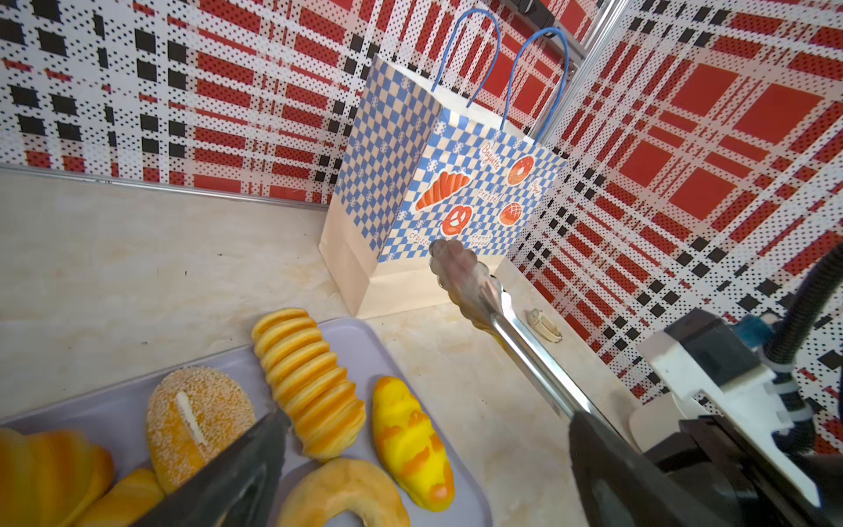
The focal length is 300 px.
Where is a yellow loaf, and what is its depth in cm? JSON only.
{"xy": [408, 443], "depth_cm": 27.6}
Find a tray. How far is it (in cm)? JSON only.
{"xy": [106, 412], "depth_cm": 22.8}
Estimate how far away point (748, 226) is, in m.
0.51
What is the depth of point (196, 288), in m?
0.34
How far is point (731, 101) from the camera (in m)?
0.52
